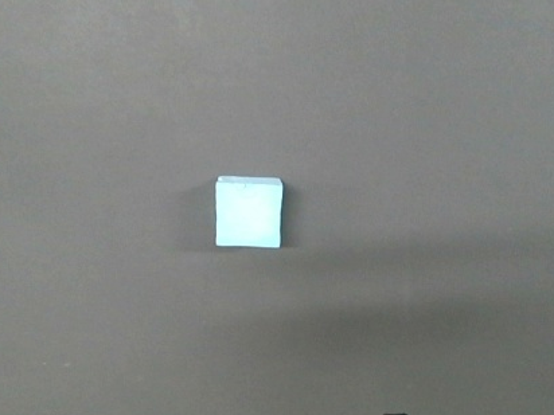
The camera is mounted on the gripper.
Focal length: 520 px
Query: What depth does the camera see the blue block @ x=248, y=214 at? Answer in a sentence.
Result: The estimated depth of the blue block @ x=248, y=214 from the camera is 48.5 centimeters.
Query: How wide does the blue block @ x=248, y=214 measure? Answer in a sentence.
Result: The physical width of the blue block @ x=248, y=214 comes out to 6.1 centimeters.
